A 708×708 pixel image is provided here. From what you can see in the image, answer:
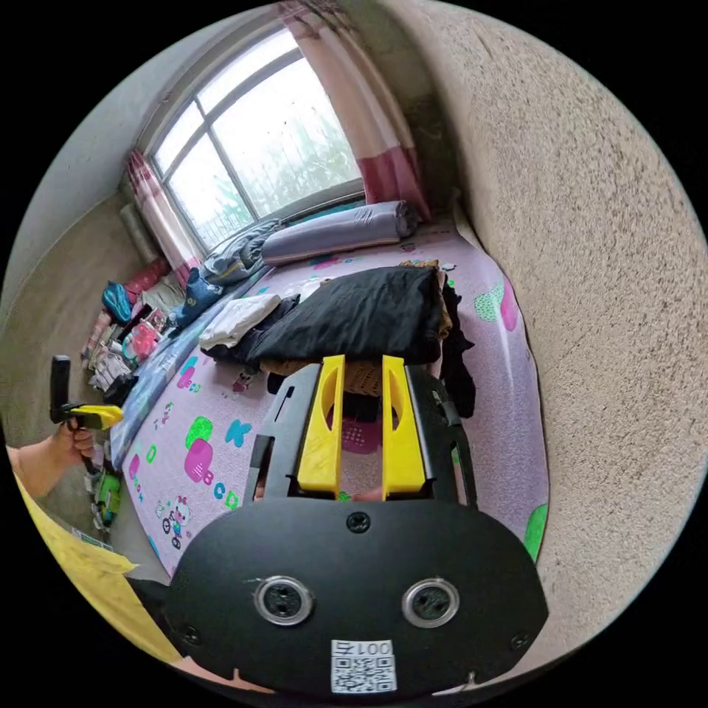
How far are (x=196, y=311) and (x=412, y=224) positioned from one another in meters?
1.489

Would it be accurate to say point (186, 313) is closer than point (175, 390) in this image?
No

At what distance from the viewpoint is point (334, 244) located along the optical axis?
3.390ft

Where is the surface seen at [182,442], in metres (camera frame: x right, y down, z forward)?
(-0.666, 0.315, 0.594)

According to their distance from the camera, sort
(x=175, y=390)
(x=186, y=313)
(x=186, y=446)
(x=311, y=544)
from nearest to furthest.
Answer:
(x=311, y=544) < (x=186, y=446) < (x=175, y=390) < (x=186, y=313)

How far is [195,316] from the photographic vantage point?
3.938 feet

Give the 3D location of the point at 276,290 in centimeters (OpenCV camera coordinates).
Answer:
(-42.7, -37.7, 103.7)

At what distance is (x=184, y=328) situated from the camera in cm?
121.5

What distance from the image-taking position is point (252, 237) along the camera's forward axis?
126.4 cm

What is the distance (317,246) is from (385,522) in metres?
1.266

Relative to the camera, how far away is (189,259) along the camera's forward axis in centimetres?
188.3

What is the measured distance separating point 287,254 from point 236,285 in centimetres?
46.0

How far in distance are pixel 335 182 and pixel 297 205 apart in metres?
0.383

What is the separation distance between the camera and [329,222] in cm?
100.1

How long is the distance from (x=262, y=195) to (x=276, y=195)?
157 mm

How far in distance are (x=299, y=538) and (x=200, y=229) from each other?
3092mm

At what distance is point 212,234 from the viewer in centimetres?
187.7

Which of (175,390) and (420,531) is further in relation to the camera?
(175,390)

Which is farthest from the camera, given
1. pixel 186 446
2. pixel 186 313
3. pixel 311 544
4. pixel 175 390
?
pixel 186 313

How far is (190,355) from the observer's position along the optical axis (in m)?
0.993

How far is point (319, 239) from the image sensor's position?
104.3cm

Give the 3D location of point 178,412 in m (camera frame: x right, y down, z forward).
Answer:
(-0.795, 0.235, 0.712)

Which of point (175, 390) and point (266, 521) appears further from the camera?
point (175, 390)
